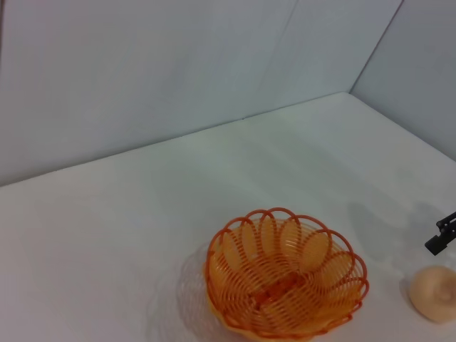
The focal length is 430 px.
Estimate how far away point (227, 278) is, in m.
0.425
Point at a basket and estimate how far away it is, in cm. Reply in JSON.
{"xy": [285, 281], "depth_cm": 45.0}
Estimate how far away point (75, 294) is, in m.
0.359
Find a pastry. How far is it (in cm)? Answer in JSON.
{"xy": [434, 293], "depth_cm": 47.6}
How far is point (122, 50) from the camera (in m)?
0.422
